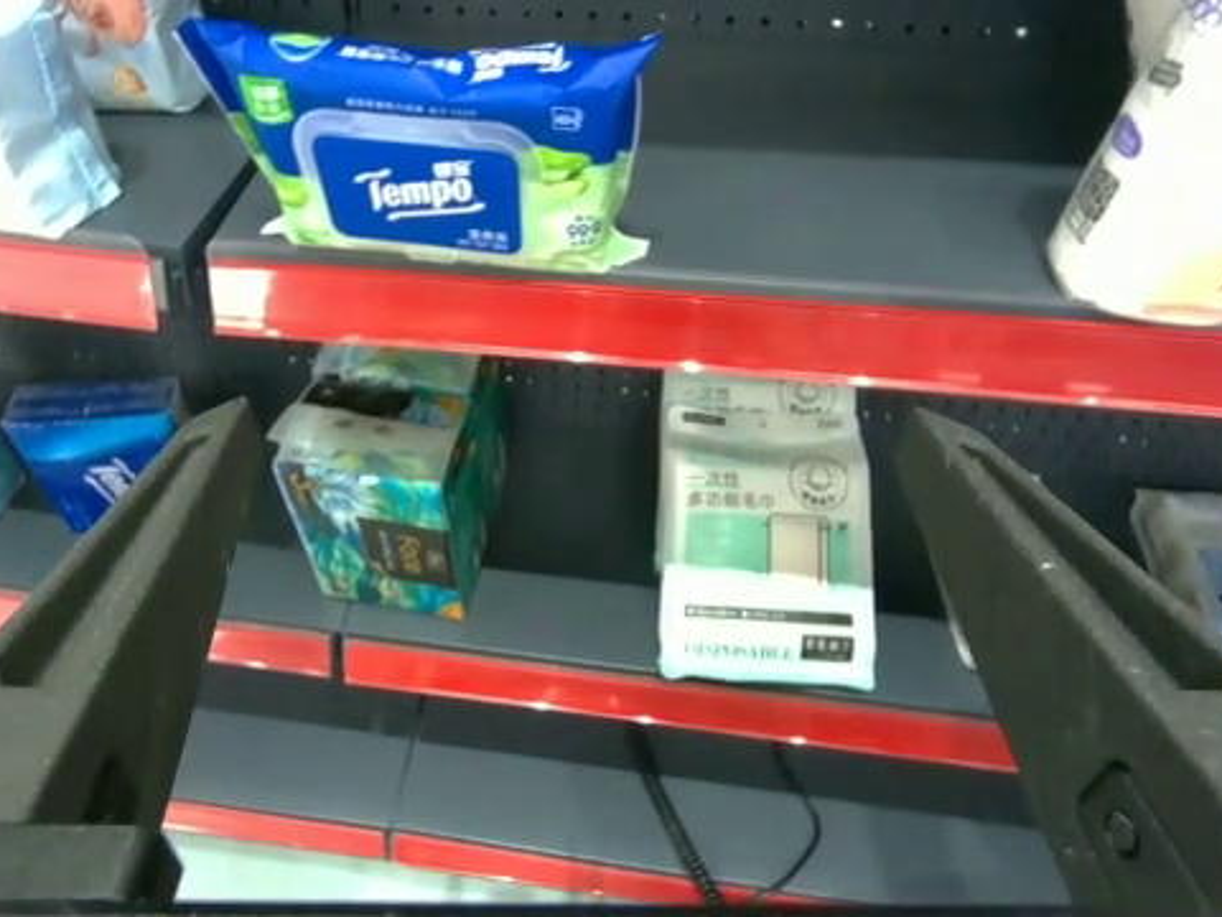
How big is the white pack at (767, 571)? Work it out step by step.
True span: about 22.2 cm
Edges: (765, 681), (772, 413)
Apparent span = sqrt((772 - 765)^2 + (681 - 413)^2) = 268 px
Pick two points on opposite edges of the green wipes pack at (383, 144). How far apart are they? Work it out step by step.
True span: about 17.2 cm
Edges: (246, 139), (633, 154)
Apparent span = sqrt((633 - 246)^2 + (154 - 139)^2) = 387 px
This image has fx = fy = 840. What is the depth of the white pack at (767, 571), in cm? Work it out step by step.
Depth = focal length * true span / apparent span = 840 * 22.2 / 268 = 69.6 cm
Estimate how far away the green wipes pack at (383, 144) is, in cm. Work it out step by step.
Depth = focal length * true span / apparent span = 840 * 17.2 / 387 = 37.3 cm
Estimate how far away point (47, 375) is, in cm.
79.5
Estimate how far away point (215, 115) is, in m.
0.52
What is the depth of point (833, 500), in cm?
67.8
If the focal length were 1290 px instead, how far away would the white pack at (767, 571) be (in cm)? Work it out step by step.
Depth = focal length * true span / apparent span = 1290 * 22.2 / 268 = 106.9 cm
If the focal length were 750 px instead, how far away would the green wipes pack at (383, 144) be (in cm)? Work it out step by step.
Depth = focal length * true span / apparent span = 750 * 17.2 / 387 = 33.3 cm
